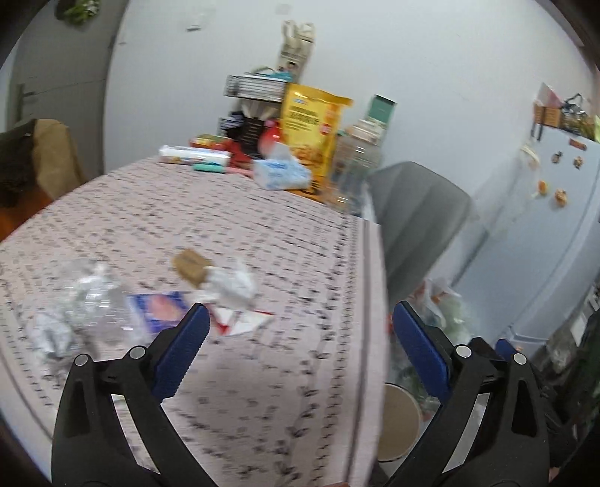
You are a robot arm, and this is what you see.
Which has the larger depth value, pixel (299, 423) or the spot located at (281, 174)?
the spot located at (281, 174)
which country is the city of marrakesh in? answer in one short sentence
marrakesh is in morocco.
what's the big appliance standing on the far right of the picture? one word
fridge
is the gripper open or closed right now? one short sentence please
the gripper is open.
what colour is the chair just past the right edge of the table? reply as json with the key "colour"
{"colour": "grey"}
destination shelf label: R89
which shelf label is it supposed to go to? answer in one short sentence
it should go to the shelf labelled R89.
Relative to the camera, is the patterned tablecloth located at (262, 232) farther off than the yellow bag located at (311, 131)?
no
